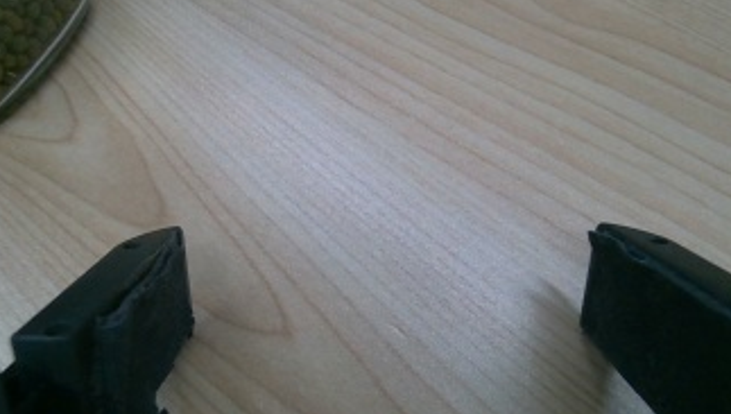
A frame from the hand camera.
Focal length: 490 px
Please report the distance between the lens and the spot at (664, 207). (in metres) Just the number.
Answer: 0.132
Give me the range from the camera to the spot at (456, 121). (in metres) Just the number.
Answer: 0.145
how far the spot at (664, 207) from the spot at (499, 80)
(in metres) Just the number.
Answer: 0.058
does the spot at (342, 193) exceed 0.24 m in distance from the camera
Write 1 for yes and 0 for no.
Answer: 0
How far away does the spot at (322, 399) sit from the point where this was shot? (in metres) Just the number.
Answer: 0.105
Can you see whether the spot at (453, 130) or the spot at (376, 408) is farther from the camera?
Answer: spot at (453, 130)
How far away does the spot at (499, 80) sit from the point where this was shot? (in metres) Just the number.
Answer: 0.152
